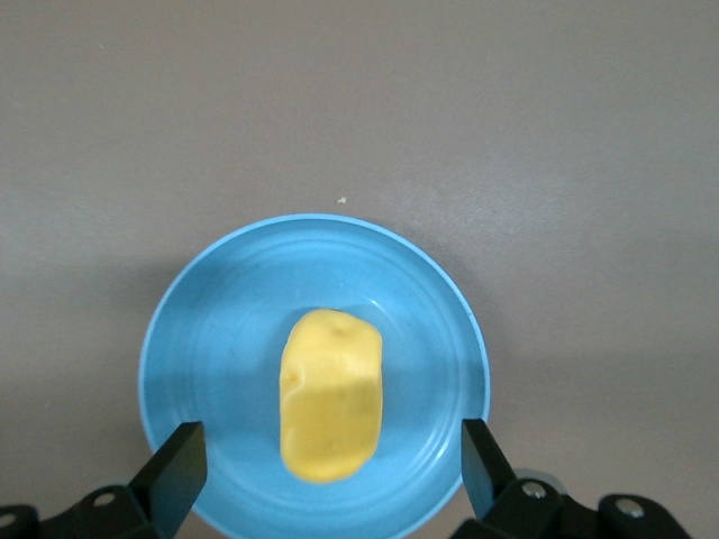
the spot at pixel (613,358) distance from viewpoint - 25.9 centimetres.
camera range to the spot at pixel (38,226) - 27.1 centimetres.
the spot at pixel (144,259) camera distance - 26.9 centimetres.
Distance (the spot at pixel (670,167), the spot at pixel (144,259)) - 32.2 centimetres.
Distance (the spot at pixel (246,471), the spot at pixel (38,226)) - 20.0 centimetres.
